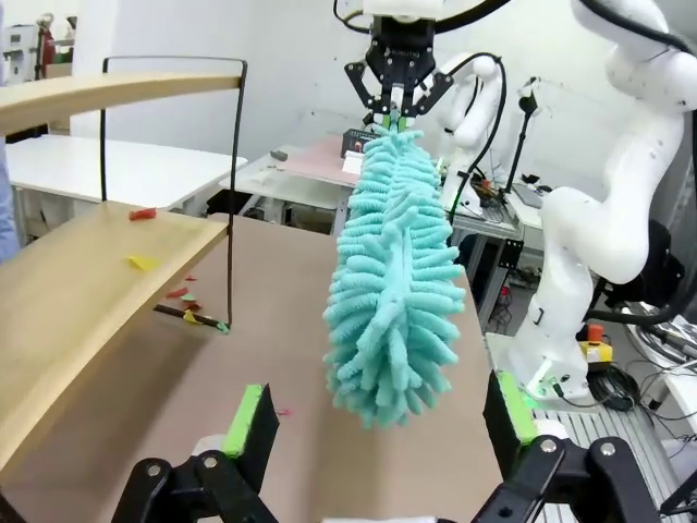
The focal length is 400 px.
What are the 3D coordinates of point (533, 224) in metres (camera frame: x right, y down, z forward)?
(0.840, -0.193, 1.670)

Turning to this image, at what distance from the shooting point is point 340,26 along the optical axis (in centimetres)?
281.9

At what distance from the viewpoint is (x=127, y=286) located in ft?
1.042

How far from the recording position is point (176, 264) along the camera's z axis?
0.364m

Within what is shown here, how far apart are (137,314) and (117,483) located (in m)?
0.177

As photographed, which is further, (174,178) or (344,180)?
(344,180)

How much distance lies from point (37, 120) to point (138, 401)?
0.347 meters

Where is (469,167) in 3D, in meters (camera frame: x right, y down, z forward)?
(0.541, -0.449, 1.682)

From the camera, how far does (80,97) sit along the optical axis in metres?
0.170

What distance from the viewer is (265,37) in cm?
286.7

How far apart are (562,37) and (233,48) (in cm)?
271.2

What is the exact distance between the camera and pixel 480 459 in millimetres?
409

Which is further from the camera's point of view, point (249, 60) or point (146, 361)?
point (249, 60)

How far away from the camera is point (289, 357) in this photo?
514mm

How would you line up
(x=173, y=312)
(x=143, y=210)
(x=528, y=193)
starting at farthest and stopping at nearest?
(x=528, y=193), (x=173, y=312), (x=143, y=210)

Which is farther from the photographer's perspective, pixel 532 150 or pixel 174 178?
pixel 532 150

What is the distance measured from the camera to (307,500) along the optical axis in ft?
1.102

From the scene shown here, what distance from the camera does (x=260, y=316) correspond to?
584 millimetres

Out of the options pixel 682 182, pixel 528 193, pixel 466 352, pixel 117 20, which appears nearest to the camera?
pixel 466 352

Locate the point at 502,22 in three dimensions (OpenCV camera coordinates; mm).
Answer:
(1264, -2019, 2650)

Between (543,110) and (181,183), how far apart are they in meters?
3.074

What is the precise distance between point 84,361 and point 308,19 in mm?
3314

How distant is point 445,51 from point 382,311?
3272 millimetres
